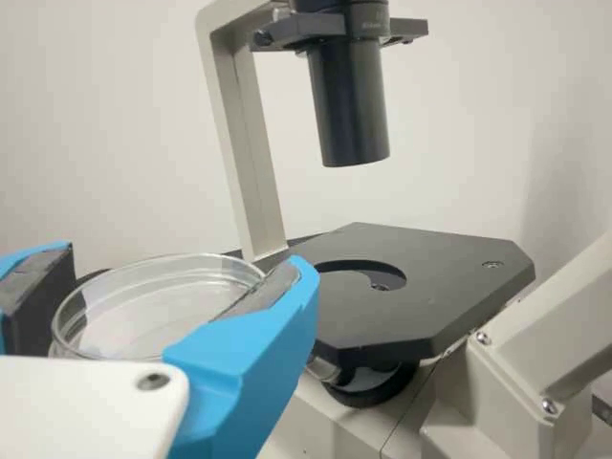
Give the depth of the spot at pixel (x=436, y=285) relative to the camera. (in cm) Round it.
26
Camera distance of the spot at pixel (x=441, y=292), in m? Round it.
0.25
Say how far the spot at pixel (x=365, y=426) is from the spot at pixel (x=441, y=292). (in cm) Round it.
11
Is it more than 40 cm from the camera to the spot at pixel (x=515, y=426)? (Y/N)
N
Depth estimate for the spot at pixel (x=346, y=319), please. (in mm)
237
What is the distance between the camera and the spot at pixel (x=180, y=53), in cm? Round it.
89
